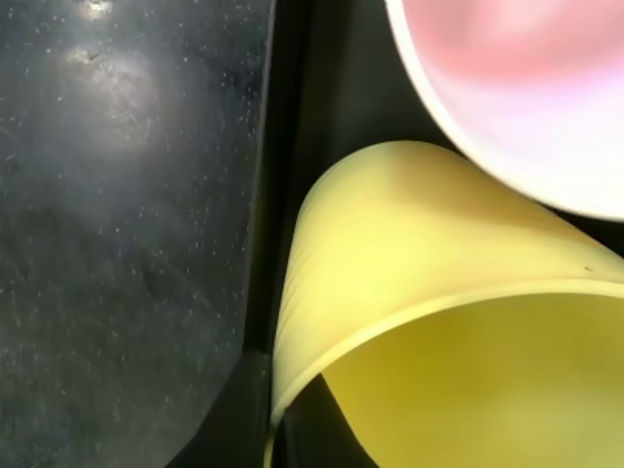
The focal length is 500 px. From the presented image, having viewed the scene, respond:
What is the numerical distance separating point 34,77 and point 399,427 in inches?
5.50

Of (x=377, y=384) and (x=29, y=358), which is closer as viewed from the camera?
(x=377, y=384)

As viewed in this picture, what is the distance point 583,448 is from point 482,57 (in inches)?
3.59

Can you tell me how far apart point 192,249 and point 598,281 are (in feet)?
0.414

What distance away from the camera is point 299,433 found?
0.071 m

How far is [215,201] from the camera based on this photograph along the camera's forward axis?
15.9 centimetres

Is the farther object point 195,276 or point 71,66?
point 195,276

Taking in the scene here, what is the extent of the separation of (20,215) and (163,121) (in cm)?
6.5

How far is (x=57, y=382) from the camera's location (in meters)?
0.202

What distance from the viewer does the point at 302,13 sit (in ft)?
0.423

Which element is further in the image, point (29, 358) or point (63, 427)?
point (63, 427)

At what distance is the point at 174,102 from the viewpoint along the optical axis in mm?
143

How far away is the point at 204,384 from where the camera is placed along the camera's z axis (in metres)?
0.200

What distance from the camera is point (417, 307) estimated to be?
6.5 centimetres

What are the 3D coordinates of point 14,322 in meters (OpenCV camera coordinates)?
(-0.120, 0.036, 0.186)

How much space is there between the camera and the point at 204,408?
79 millimetres

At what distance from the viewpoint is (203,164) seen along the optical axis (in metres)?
0.153

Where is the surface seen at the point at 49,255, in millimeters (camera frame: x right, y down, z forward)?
(-95, 8, 170)

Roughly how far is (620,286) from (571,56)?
0.079 metres

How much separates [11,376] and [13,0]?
0.506ft

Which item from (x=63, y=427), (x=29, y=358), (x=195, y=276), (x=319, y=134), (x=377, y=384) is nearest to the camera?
(x=377, y=384)

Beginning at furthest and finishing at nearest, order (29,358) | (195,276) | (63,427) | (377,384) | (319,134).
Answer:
(63,427) → (29,358) → (195,276) → (319,134) → (377,384)

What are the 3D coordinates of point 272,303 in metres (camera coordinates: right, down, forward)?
(-0.014, 0.024, 0.173)
